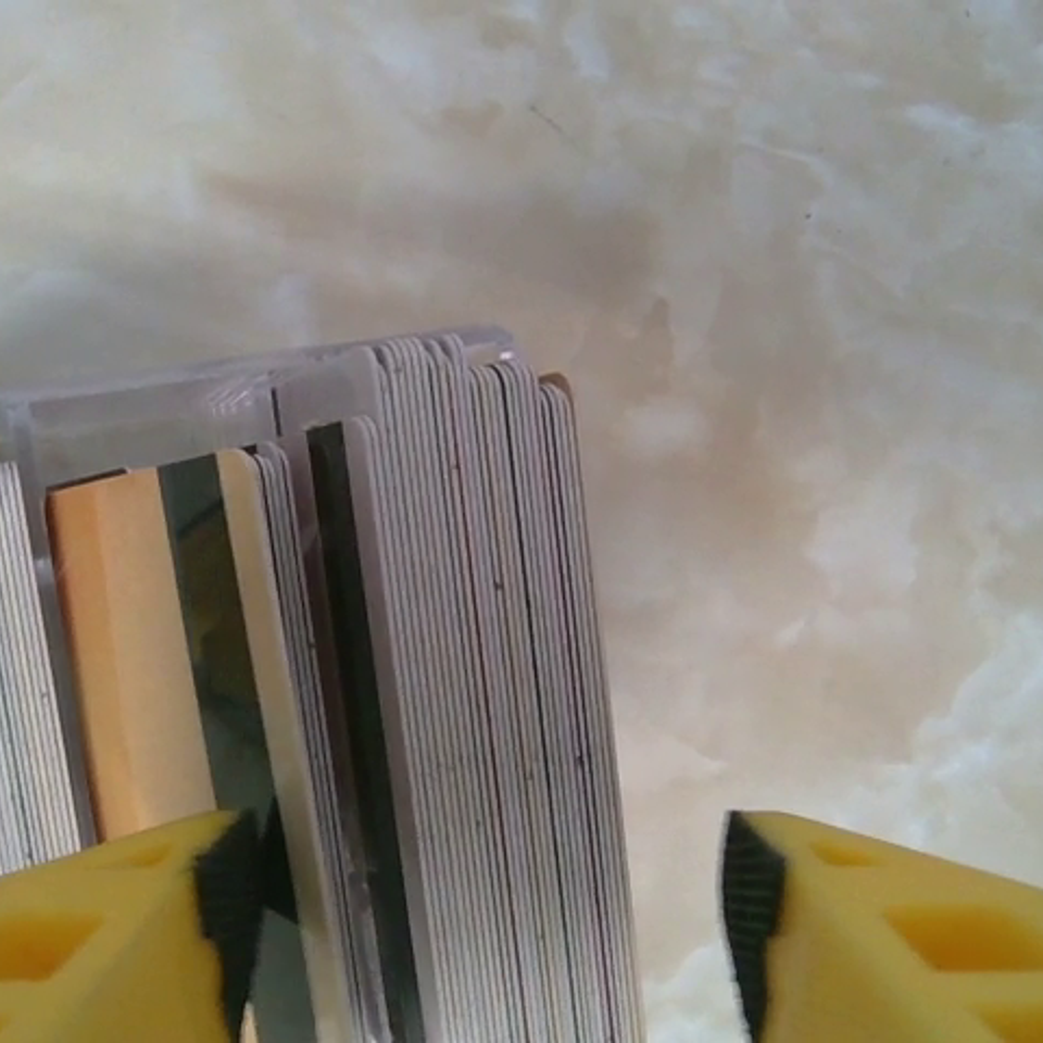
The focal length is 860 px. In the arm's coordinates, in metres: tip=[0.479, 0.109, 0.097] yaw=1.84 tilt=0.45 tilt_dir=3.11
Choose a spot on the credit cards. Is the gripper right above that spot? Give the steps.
Credit cards: at (131, 655)
Spot straight below the gripper: (489, 839)
Gap right in the image ~ -0.043 m
Gap up in the image ~ 0.019 m
Image right, in the arm's axes = (cos(yaw), sin(yaw)) = (cos(1.84), sin(1.84)) = (-0.266, 0.964)
Image up, in the arm's axes = (-sin(yaw), cos(yaw)) = (-0.964, -0.266)
Move = gap right * image right + gap up * image up = -0.043 * (-0.266, 0.964) + 0.019 * (-0.964, -0.266) = (-0.007, -0.047) m
New position = tip + move = (0.479, 0.109) + (-0.007, -0.047) = (0.472, 0.062) m
Length of the move = sqrt((-0.007)**2 + (-0.047)**2) = 0.048 m
Lined up (within 0.02 m)? 0.048 >= 0.02, so no
